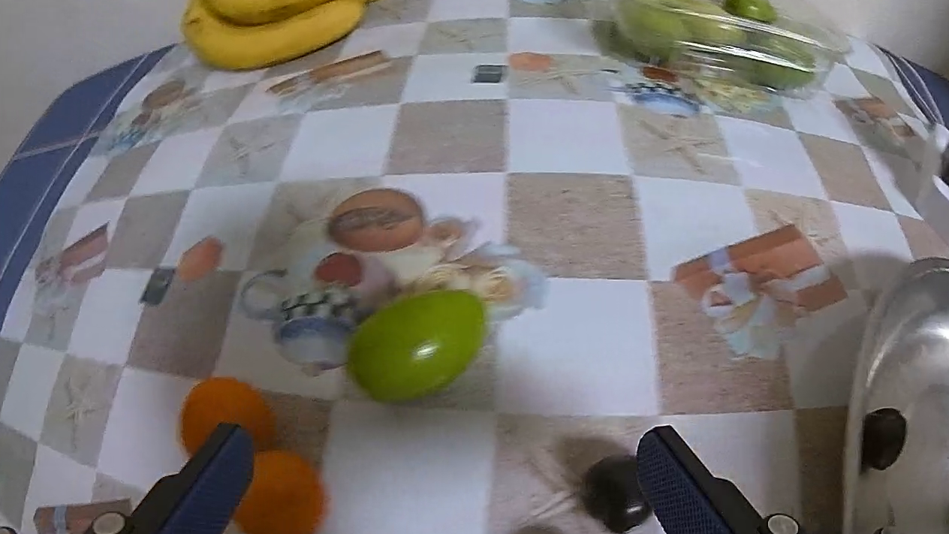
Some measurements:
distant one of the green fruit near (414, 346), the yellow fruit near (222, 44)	The yellow fruit
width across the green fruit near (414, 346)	1.4 inches
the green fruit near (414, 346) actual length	2.1 inches
